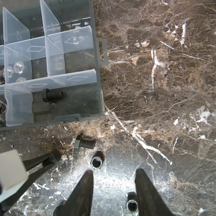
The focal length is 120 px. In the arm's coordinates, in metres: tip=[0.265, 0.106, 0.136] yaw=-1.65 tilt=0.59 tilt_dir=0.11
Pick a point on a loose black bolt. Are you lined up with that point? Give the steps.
Loose black bolt: pixel (85, 144)
Spot straight below the gripper: (123, 145)
Gap right in the picture ~ -0.067 m
Gap up in the picture ~ 0.002 m
Picture right, in the arm's axes = (cos(yaw), sin(yaw)) = (cos(-1.65), sin(-1.65)) = (-0.079, -0.997)
Picture up, in the arm's axes = (-sin(yaw), cos(yaw)) = (0.997, -0.079)
Move = gap right * picture right + gap up * picture up = -0.067 * (-0.079, -0.997) + 0.002 * (0.997, -0.079) = (0.007, 0.067) m
Goal = tip + move = (0.265, 0.106) + (0.007, 0.067) = (0.272, 0.173) m
Distance to move = sqrt(0.007**2 + 0.067**2) = 0.067 m
Lined up (within 0.02 m)? 0.067 >= 0.02, so no
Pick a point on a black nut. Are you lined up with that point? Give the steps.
Black nut: pixel (96, 162)
Spot straight below the gripper: (123, 145)
Gap right in the picture ~ -0.048 m
Gap up in the picture ~ -0.028 m
Picture right, in the arm's axes = (cos(yaw), sin(yaw)) = (cos(-1.65), sin(-1.65)) = (-0.079, -0.997)
Picture up, in the arm's axes = (-sin(yaw), cos(yaw)) = (0.997, -0.079)
Move = gap right * picture right + gap up * picture up = -0.048 * (-0.079, -0.997) + (-0.028) * (0.997, -0.079) = (-0.024, 0.050) m
Goal = tip + move = (0.265, 0.106) + (-0.024, 0.050) = (0.241, 0.156) m
Distance to move = sqrt((-0.024)**2 + 0.050**2) = 0.055 m
Lined up (within 0.02 m)? 0.055 >= 0.02, so no
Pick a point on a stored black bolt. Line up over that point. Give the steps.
Stored black bolt: pixel (52, 95)
Spot straight below the gripper: (123, 145)
Gap right in the picture ~ -0.131 m
Gap up in the picture ~ 0.084 m
Picture right, in the arm's axes = (cos(yaw), sin(yaw)) = (cos(-1.65), sin(-1.65)) = (-0.079, -0.997)
Picture up, in the arm's axes = (-sin(yaw), cos(yaw)) = (0.997, -0.079)
Move = gap right * picture right + gap up * picture up = -0.131 * (-0.079, -0.997) + 0.084 * (0.997, -0.079) = (0.094, 0.124) m
Goal = tip + move = (0.265, 0.106) + (0.094, 0.124) = (0.359, 0.230) m
Distance to move = sqrt(0.094**2 + 0.124**2) = 0.156 m
Lined up already (within 0.02 m)? 0.156 >= 0.02, so no
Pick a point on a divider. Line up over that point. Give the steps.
Divider: pixel (20, 104)
Spot straight below the gripper: (123, 145)
Gap right in the picture ~ -0.180 m
Gap up in the picture ~ 0.065 m
Picture right, in the arm's axes = (cos(yaw), sin(yaw)) = (cos(-1.65), sin(-1.65)) = (-0.079, -0.997)
Picture up, in the arm's axes = (-sin(yaw), cos(yaw)) = (0.997, -0.079)
Move = gap right * picture right + gap up * picture up = -0.180 * (-0.079, -0.997) + 0.065 * (0.997, -0.079) = (0.079, 0.174) m
Goal = tip + move = (0.265, 0.106) + (0.079, 0.174) = (0.344, 0.280) m
Distance to move = sqrt(0.079**2 + 0.174**2) = 0.191 m
Lined up already (within 0.02 m)? 0.191 >= 0.02, so no
